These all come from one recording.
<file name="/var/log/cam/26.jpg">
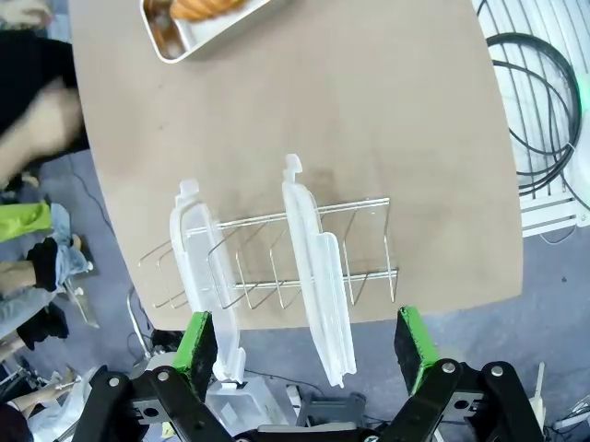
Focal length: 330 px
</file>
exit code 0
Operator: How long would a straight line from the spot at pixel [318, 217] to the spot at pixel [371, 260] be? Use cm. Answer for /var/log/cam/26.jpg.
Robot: 17.3 centimeters
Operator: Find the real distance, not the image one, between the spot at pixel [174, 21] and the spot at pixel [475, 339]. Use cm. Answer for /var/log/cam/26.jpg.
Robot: 148.7 centimeters
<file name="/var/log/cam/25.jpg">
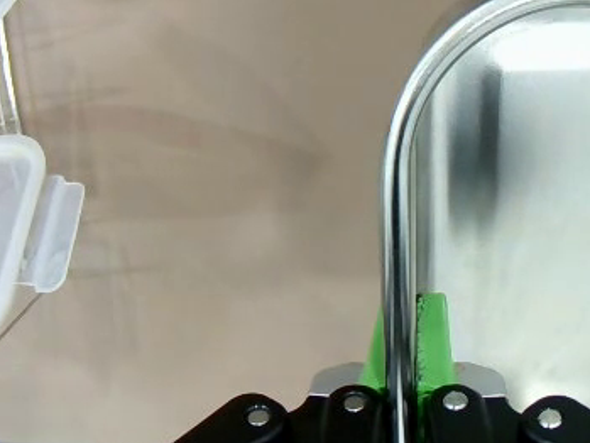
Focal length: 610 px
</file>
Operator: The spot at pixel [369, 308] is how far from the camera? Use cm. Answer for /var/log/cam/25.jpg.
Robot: 39.6 centimeters
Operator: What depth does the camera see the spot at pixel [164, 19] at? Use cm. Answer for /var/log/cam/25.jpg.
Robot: 32.9 centimeters
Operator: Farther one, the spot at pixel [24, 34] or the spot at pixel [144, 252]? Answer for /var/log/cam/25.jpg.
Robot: the spot at pixel [144, 252]
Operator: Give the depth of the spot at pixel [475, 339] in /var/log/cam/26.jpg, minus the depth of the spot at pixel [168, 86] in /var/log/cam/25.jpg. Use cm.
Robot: 88.3 centimeters
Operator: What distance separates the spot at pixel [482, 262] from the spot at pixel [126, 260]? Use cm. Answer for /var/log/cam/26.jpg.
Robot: 54.8 centimeters
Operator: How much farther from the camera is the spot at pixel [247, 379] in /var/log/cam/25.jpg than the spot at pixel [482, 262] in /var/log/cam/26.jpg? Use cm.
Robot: 7.2 centimeters
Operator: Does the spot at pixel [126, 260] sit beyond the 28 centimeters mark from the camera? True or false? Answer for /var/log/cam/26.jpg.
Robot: true
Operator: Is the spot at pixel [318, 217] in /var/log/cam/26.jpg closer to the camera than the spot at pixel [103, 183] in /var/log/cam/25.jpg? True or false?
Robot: true
